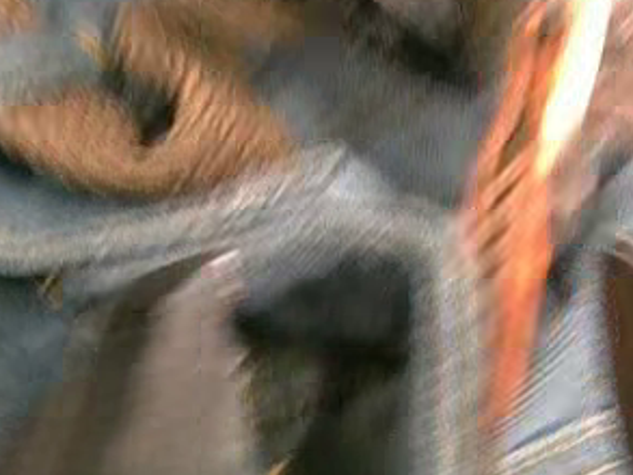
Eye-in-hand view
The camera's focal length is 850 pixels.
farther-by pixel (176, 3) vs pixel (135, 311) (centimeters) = 7.0
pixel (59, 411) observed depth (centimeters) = 7.2
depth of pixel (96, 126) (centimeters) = 13.6
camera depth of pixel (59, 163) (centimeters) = 13.0
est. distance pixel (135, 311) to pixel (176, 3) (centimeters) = 8.6
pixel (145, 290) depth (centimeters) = 8.9
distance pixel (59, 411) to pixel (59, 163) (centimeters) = 6.6
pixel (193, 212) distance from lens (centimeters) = 12.0
